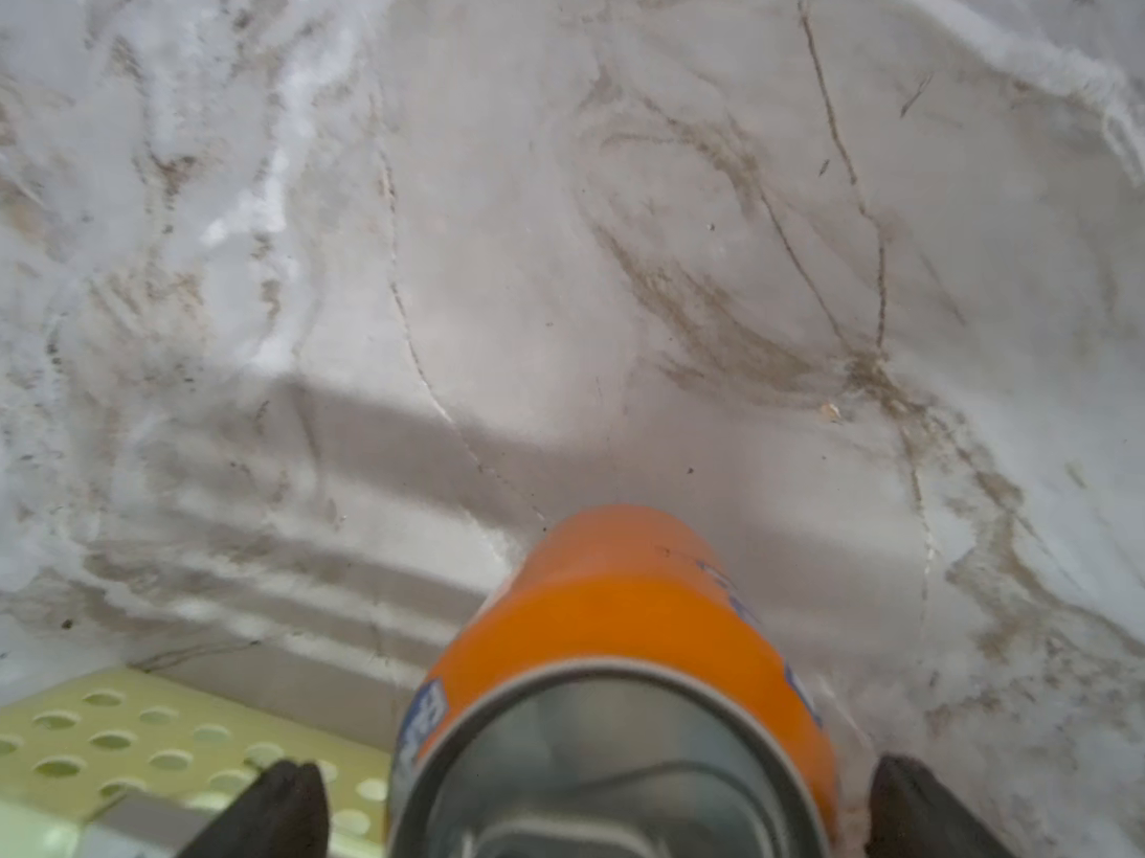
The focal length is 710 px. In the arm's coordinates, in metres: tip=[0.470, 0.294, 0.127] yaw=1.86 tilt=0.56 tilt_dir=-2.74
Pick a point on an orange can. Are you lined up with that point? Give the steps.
Orange can: pixel (615, 757)
Where the gripper would land: (602, 796)
Gap right in the picture ≈ 0.003 m
Gap up in the picture ≈ 0.009 m
Picture right, in the arm's axes = (cos(yaw), sin(yaw)) = (cos(1.86), sin(1.86)) = (-0.285, 0.958)
Picture up, in the arm's axes = (-sin(yaw), cos(yaw)) = (-0.958, -0.285)
Move = gap right × picture right + gap up × picture up = 0.003 × (-0.285, 0.958) + 0.009 × (-0.958, -0.285) = (-0.009, 0.000) m
Goal = tip + move = (0.470, 0.294) + (-0.009, 0.000) = (0.461, 0.294) m
Length of the move = √((-0.009)² + 0.000²) = 0.009 m
Lined up (within 0.02 m)? 0.009 < 0.02, so yes
